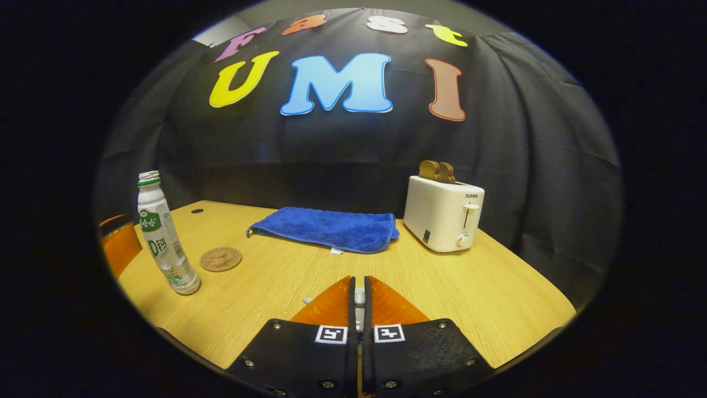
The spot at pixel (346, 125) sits 20 in from the camera.
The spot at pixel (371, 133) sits 20 in from the camera.
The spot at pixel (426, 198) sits 15 in from the camera.
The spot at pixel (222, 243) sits 12 in from the camera.
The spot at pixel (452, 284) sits 9 in from the camera.
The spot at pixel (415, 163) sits 21 in from the camera.
